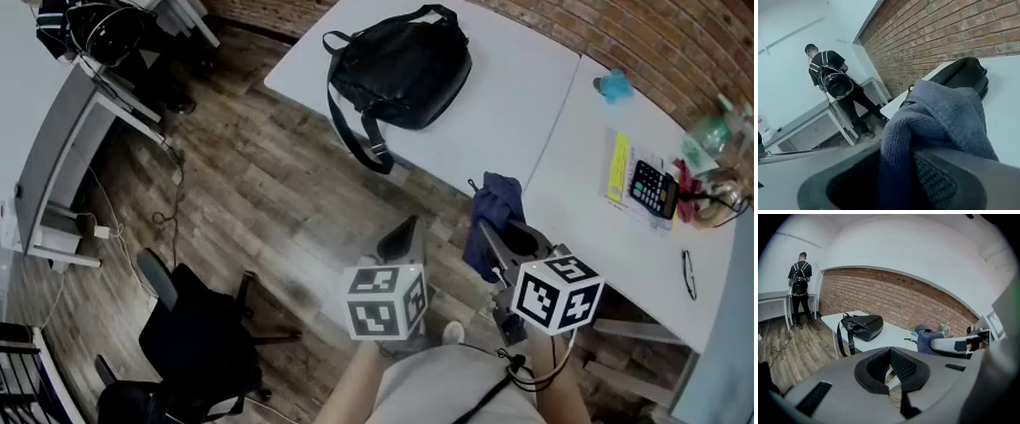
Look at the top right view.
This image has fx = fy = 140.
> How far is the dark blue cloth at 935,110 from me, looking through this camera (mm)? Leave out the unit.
105
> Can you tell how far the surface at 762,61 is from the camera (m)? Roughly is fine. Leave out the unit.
2.12
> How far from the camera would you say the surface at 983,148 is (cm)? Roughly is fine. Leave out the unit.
10
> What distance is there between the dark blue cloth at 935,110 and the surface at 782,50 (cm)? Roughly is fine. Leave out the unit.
307
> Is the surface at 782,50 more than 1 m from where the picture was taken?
Yes.
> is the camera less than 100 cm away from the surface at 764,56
No.
